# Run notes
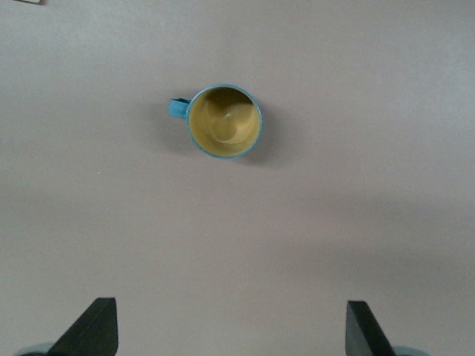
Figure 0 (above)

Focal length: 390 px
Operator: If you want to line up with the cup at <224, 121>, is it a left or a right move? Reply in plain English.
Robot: To center on the cup at <224, 121>, the arm must translate left.
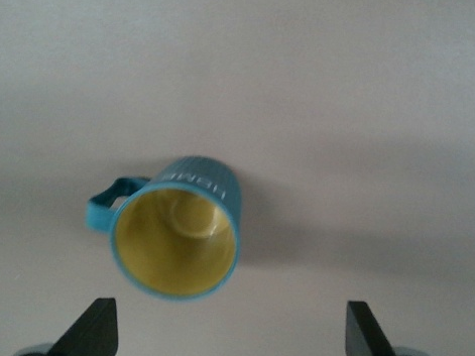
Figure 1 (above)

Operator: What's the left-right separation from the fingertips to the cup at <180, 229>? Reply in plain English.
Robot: For the fingers to line up with the cup at <180, 229>, the hand should shift 0.058m left.
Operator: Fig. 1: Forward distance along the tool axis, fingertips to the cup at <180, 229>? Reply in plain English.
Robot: Counting only the direction the gripper points, the cup at <180, 229> is ahead of the jaw tips by 0.179m.
